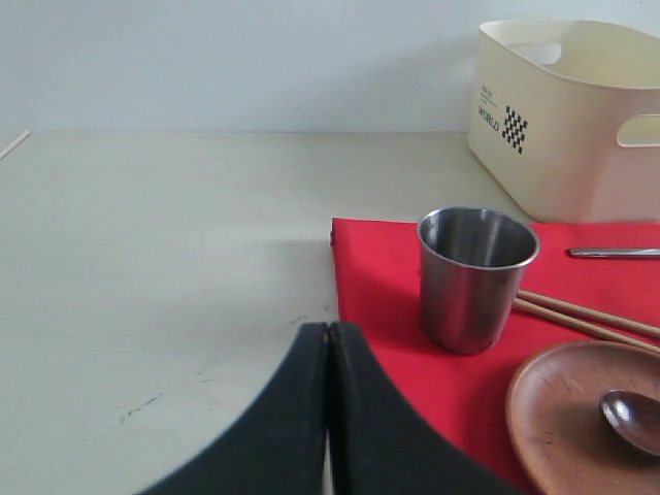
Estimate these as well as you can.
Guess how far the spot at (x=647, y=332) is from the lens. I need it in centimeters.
35.8
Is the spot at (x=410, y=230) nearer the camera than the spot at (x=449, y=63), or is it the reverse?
spot at (x=410, y=230)
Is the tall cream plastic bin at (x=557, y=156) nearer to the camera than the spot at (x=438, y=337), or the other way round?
spot at (x=438, y=337)
